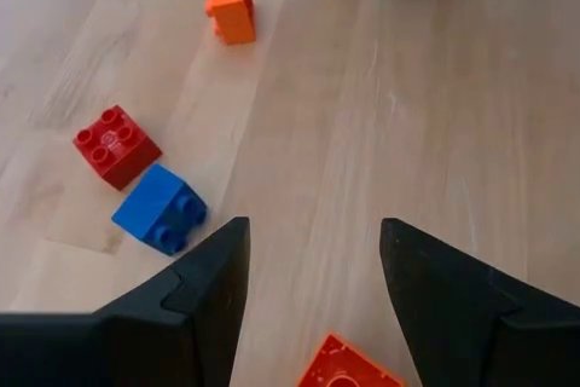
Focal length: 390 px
Input: How far forward until the jaws are level with the small blue block at (163, 209)? Reply in plain English.
Output: Depth-wise, along the approach, the small blue block at (163, 209) lies in front of the fingers by 5.6 cm.
Input: How far forward until the jaws are level with the small orange block at (341, 368)? Reply in plain English.
Output: Depth-wise, along the approach, the small orange block at (341, 368) lies in front of the fingers by 1.1 cm.
Input: How far forward until the jaws are level with the red block at (115, 145)? Reply in plain English.
Output: Depth-wise, along the approach, the red block at (115, 145) lies in front of the fingers by 9.8 cm.
Input: Is the red block at (115, 145) located on the left relative to the gripper in this image? Write 1 for yes and 0 for no.
Output: 1
Input: how far to strafe and how far to raise or lower to aim at the small orange block at (341, 368)
Reply in plain English.
Output: Aligning the claw with the small orange block at (341, 368) in the gripper's frame takes 1.2 cm right and 5.8 cm down.
Input: L/R offset to the small blue block at (163, 209) from the tips? Reply in plain English.
Output: Laterally, the small blue block at (163, 209) lies away from the gripper tips by 6.0 cm left.
